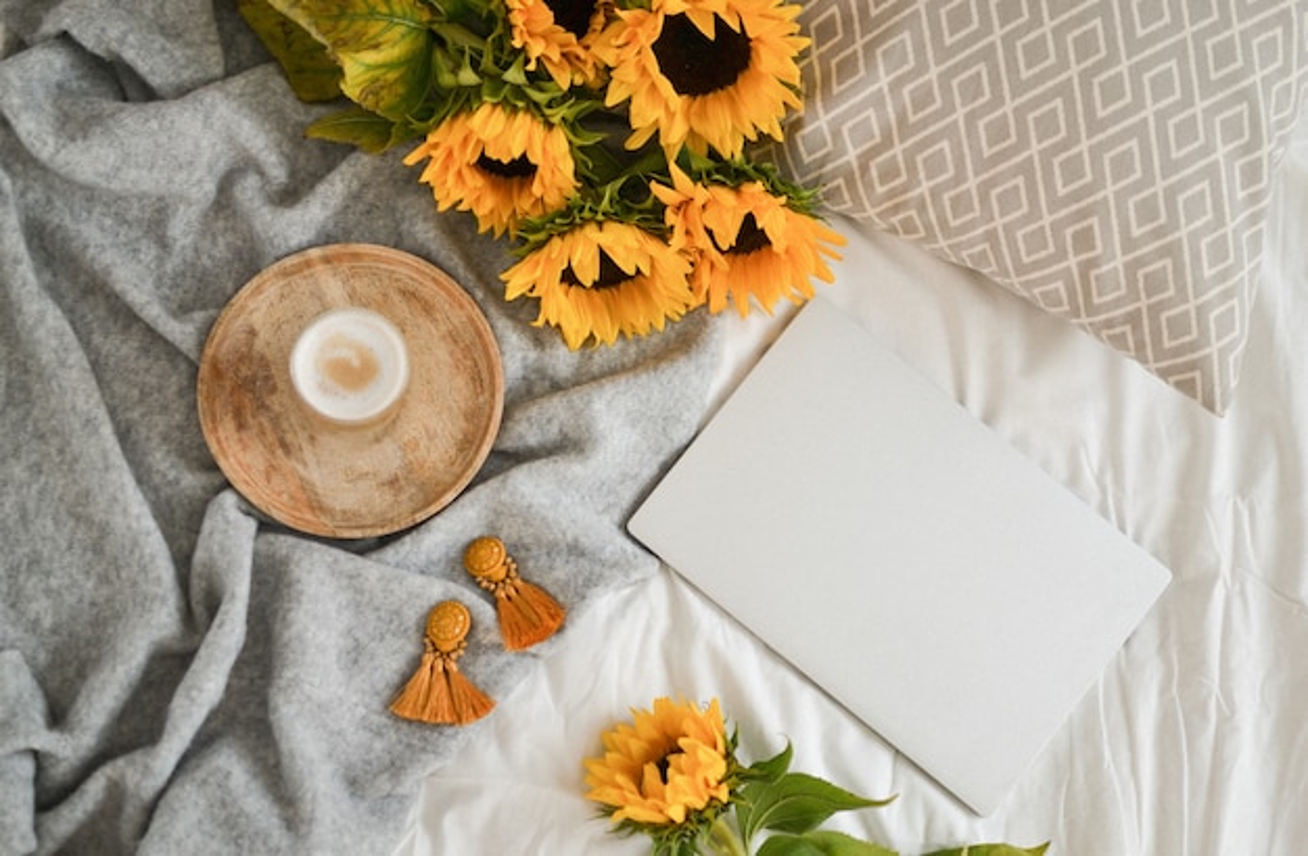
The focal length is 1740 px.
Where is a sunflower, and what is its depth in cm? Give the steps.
Pixel: (602, 282)
Edges: (502, 276), (688, 284)
Size in the image = sqrt((688 - 502)^2 + (284 - 276)^2) = 186 px
Physical size: about 11.9 cm
Depth = focal length * physical size / size in the image = 1740 * 11.9 / 186 = 111.3 cm
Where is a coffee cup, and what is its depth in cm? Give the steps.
Pixel: (349, 366)
Edges: (291, 358), (408, 374)
Size in the image = sqrt((408 - 291)^2 + (374 - 358)^2) = 118 px
Physical size: about 7.8 cm
Depth = focal length * physical size / size in the image = 1740 * 7.8 / 118 = 115.0 cm
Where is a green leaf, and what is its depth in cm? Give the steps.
Pixel: (795, 804)
Edges: (738, 811), (893, 798)
Size in the image = sqrt((893 - 738)^2 + (811 - 798)^2) = 156 px
Physical size: about 10.1 cm
Depth = focal length * physical size / size in the image = 1740 * 10.1 / 156 = 112.7 cm
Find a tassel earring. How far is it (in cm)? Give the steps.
Pixel: (444, 673)
Edges: (437, 723), (450, 602)
Size in the image = sqrt((450 - 437)^2 + (723 - 602)^2) = 122 px
Physical size: about 8.1 cm
Depth = focal length * physical size / size in the image = 1740 * 8.1 / 122 = 115.5 cm
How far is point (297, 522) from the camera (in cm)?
116.1
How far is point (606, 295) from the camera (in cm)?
113.8
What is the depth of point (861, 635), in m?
1.18
